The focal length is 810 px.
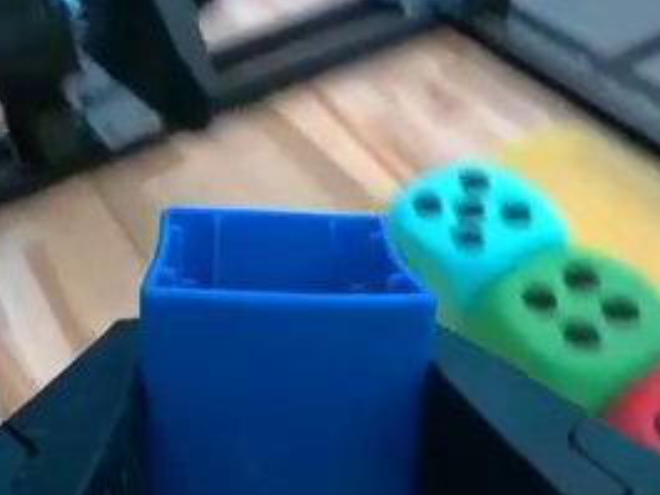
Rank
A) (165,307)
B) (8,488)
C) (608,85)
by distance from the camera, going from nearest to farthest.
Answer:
(8,488), (165,307), (608,85)

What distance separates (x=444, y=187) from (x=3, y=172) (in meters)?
0.332

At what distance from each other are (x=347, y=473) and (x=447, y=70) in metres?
0.636

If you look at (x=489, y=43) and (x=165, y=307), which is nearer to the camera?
(x=165, y=307)

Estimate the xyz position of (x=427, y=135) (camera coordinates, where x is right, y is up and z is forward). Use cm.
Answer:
(7.1, 8.6, 63.6)

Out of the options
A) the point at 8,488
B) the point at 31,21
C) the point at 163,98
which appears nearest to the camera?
the point at 8,488

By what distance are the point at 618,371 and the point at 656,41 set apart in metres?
2.121

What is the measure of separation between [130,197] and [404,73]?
0.258 meters

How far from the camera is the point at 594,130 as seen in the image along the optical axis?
630mm

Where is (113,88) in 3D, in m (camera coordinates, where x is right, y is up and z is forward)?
(-0.177, 0.130, 0.639)

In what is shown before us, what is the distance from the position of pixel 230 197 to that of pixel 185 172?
47 mm

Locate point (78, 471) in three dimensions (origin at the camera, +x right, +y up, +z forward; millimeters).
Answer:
(-21, -19, 65)

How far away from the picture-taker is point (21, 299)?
20.47 inches

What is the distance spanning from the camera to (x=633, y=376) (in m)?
0.387

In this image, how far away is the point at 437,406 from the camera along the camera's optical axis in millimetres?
91

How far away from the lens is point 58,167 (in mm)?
592

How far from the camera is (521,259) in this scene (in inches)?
17.21

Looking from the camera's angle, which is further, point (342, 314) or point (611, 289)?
point (611, 289)

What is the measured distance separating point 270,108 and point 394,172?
12.6 centimetres

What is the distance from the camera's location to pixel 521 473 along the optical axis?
0.074 m

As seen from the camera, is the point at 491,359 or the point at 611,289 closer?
the point at 491,359

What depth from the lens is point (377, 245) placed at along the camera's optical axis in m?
0.109

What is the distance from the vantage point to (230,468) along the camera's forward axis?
8.8 cm
